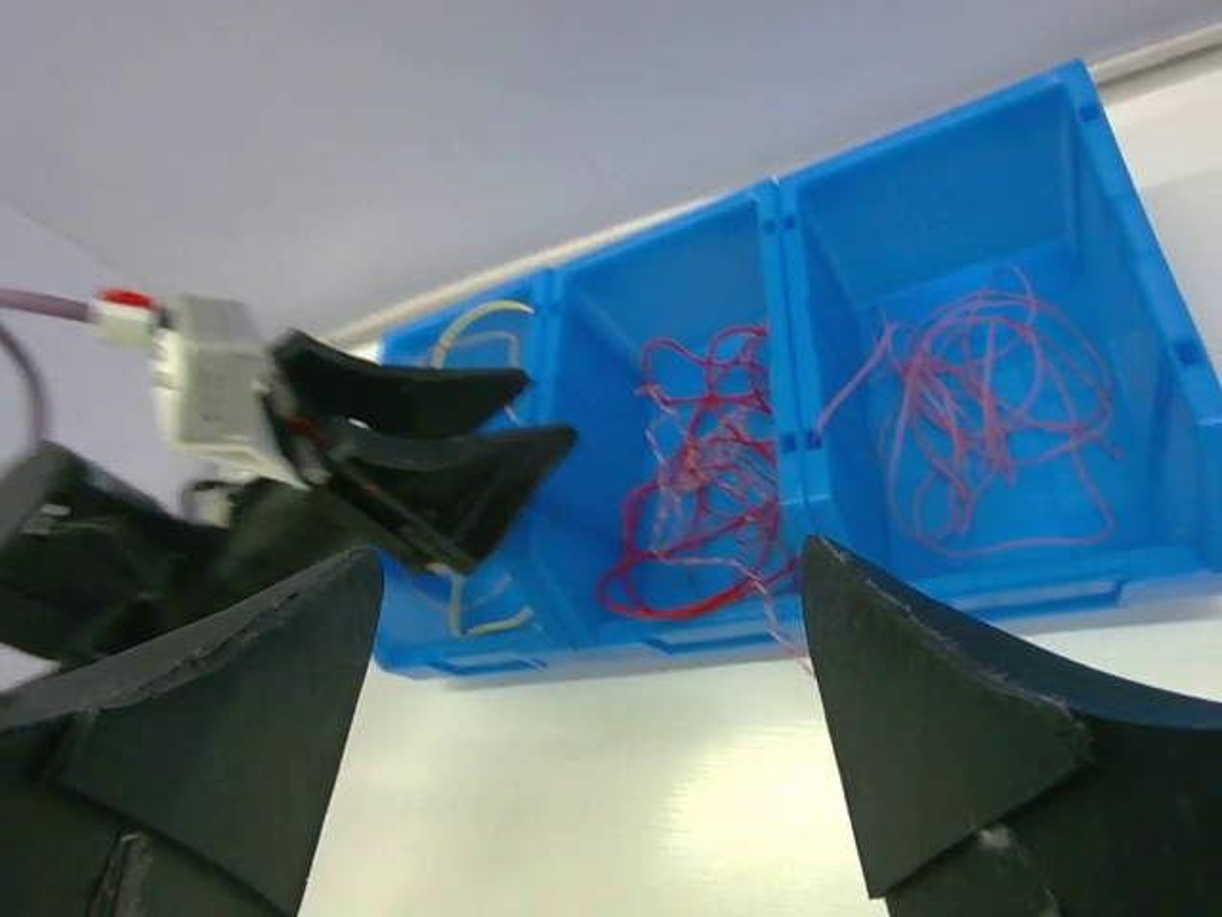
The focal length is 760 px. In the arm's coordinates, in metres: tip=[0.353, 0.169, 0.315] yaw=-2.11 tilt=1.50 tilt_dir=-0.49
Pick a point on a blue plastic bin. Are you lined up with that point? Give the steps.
Blue plastic bin: pixel (417, 644)
Spot straight below the gripper: (929, 804)
Error right in the picture ≈ -0.278 m
Error up in the picture ≈ 0.114 m
Picture right, in the arm's axes = (cos(yaw), sin(yaw)) = (cos(-2.11), sin(-2.11)) = (-0.513, -0.858)
Picture up, in the arm's axes = (-sin(yaw), cos(yaw)) = (0.858, -0.513)
Move = error right × picture right + error up × picture up = -0.278 × (-0.513, -0.858) + 0.114 × (0.858, -0.513) = (0.240, 0.180) m
New position = tip + move = (0.353, 0.169) + (0.240, 0.180) = (0.593, 0.349) m
Distance to move = √(0.240² + 0.180²) = 0.300 m
Lined up (within 0.02 m)? 0.300 ≥ 0.02, so no
